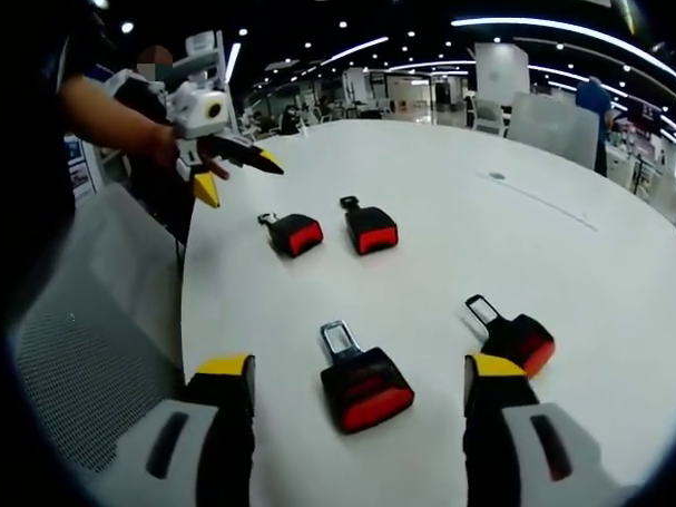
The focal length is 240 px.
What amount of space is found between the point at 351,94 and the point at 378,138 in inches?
213.60

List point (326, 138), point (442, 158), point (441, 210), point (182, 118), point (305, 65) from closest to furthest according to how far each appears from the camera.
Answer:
1. point (182, 118)
2. point (441, 210)
3. point (442, 158)
4. point (326, 138)
5. point (305, 65)

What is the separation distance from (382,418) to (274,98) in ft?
22.514

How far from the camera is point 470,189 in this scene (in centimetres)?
36.5

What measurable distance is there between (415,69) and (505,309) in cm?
683.5

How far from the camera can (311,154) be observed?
72.8 centimetres

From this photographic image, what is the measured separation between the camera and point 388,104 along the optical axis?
500.7cm

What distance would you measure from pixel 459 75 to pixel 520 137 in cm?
543.0

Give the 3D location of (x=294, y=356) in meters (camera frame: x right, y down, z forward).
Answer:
(-0.036, 0.083, 0.175)

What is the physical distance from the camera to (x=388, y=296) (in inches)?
8.25

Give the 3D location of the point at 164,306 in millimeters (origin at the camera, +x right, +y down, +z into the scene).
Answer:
(-229, 69, 241)

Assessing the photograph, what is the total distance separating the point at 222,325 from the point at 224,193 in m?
0.465

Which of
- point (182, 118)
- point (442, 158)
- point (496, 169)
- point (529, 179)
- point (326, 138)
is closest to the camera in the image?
point (182, 118)

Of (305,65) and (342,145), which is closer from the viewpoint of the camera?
(342,145)

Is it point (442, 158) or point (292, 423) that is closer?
point (292, 423)

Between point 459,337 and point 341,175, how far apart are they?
0.425 meters

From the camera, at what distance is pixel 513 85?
2.630 meters

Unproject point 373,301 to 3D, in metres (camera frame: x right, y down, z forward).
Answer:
(0.032, 0.044, 0.209)

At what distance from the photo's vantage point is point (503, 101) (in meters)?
3.000

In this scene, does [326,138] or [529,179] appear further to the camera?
[326,138]

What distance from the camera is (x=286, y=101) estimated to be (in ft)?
17.203

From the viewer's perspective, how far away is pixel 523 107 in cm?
64.4

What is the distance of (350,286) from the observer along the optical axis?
0.749 feet
